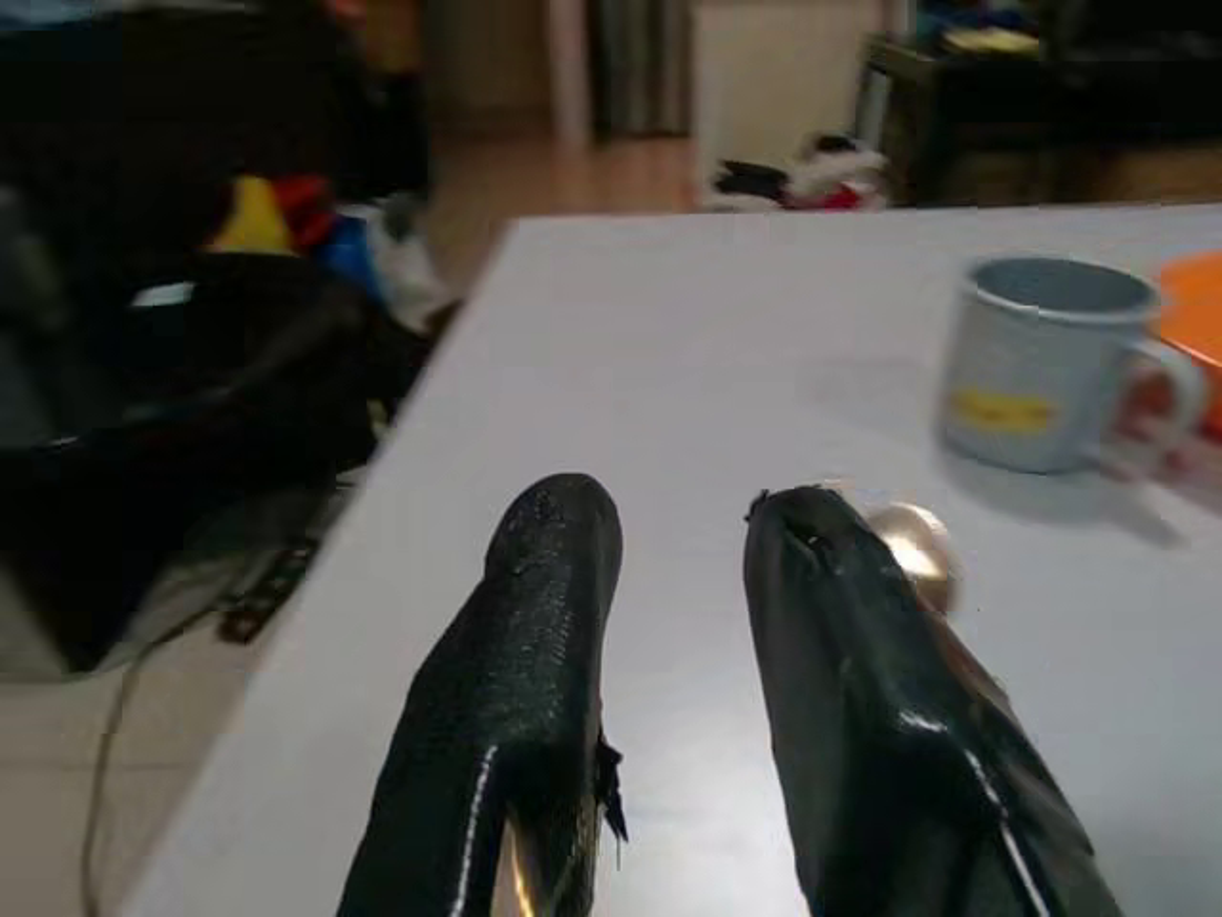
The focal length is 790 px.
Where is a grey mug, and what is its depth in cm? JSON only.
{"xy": [1051, 339], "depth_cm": 32.1}
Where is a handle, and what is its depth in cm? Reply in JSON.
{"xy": [1190, 386], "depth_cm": 30.6}
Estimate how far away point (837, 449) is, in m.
0.383
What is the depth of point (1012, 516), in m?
0.338
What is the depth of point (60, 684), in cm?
104.5
